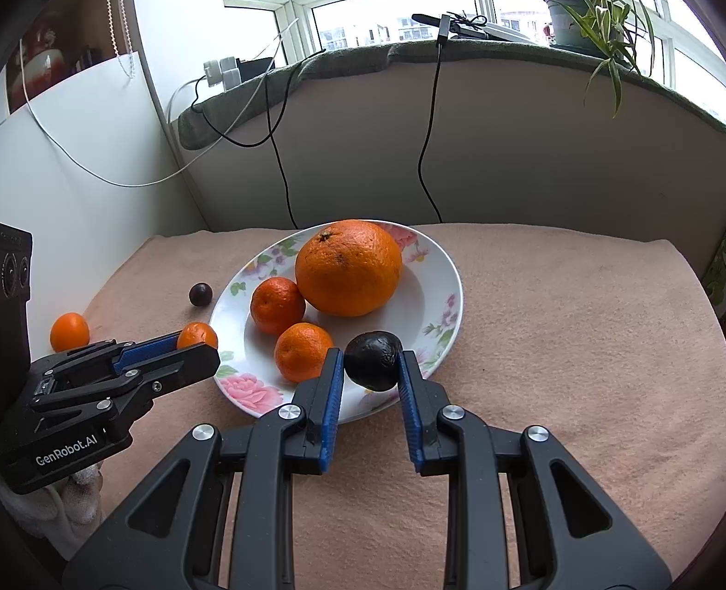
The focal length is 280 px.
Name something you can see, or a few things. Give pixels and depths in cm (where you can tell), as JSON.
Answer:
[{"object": "white flowered plate", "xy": [439, 290], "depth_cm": 17.9}, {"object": "loose mandarin", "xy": [69, 332]}, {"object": "dark avocado", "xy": [373, 360], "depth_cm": 11.5}]

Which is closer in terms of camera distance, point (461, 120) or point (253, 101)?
point (461, 120)

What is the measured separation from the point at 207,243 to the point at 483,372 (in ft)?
1.200

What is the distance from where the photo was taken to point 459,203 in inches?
14.90

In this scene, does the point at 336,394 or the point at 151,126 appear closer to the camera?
the point at 336,394

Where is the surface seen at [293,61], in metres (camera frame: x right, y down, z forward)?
(-0.280, -0.911, 0.809)

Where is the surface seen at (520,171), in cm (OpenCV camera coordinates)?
(21.6, -16.8, 31.8)

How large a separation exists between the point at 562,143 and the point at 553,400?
33.4 cm

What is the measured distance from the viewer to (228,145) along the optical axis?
0.404 m

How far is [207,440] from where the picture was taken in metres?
0.062

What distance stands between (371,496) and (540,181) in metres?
0.409

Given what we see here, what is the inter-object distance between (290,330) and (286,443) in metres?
0.096

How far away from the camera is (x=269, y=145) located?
385 mm

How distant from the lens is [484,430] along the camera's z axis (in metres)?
0.069

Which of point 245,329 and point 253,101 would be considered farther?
point 253,101

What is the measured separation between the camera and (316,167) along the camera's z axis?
39.5 centimetres

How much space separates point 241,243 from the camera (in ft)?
1.062

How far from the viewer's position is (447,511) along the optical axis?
4.19 inches
